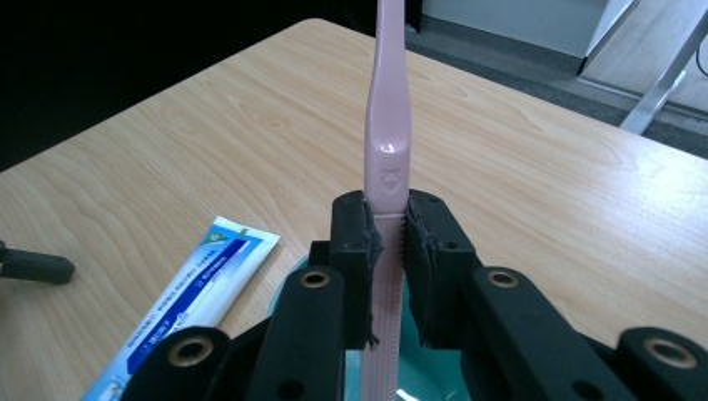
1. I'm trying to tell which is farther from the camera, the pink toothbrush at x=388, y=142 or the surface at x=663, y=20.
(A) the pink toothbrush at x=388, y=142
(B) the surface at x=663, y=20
B
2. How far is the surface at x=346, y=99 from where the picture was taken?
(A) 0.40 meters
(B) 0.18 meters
A
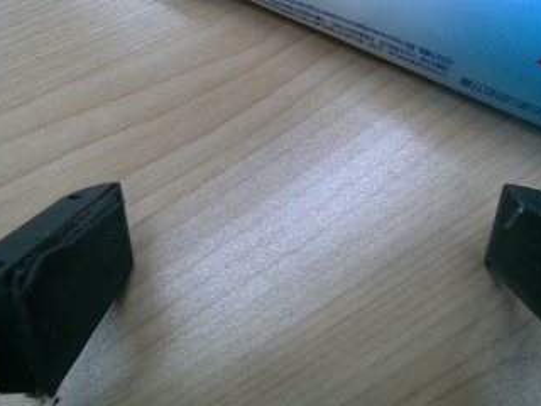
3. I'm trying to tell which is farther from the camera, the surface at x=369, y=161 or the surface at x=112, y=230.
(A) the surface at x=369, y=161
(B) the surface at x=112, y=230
A
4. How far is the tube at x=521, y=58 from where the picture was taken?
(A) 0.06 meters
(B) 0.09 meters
B
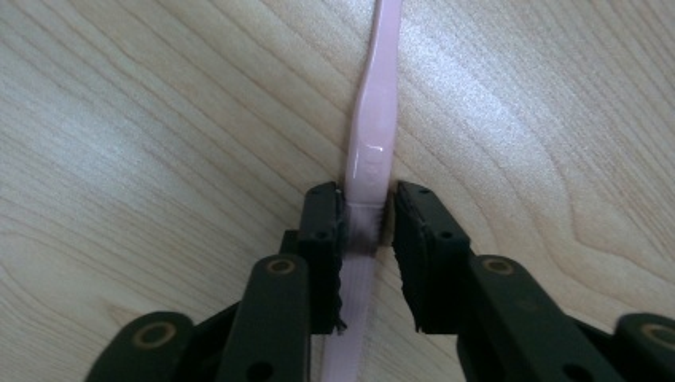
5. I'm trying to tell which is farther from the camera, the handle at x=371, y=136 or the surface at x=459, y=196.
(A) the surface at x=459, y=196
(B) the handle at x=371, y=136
A
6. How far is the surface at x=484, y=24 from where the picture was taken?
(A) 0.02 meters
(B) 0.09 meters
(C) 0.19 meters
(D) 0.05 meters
B
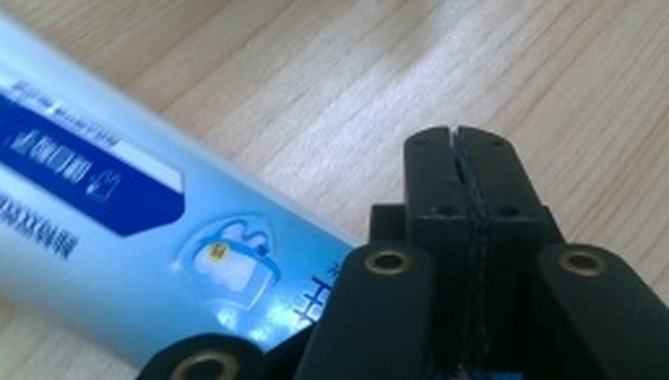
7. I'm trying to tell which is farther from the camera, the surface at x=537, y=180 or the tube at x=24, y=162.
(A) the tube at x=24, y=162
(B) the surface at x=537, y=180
B
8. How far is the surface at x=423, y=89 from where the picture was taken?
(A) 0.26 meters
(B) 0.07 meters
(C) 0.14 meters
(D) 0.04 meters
C
